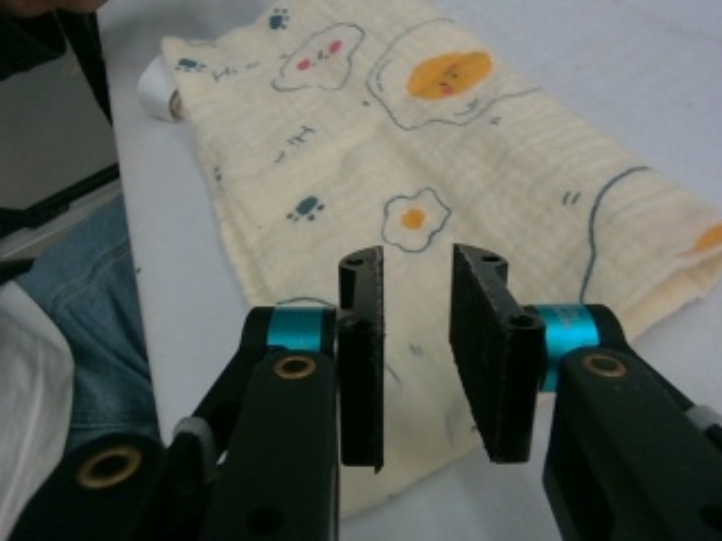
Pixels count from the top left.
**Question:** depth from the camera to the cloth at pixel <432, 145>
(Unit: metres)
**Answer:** 0.194

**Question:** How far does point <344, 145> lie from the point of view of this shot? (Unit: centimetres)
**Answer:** 22.8

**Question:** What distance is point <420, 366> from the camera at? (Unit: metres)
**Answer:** 0.157

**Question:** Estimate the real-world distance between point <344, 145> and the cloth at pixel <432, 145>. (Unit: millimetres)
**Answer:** 50

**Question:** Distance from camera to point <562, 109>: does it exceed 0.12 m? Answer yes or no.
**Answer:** yes

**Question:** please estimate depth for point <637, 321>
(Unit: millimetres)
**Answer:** 143

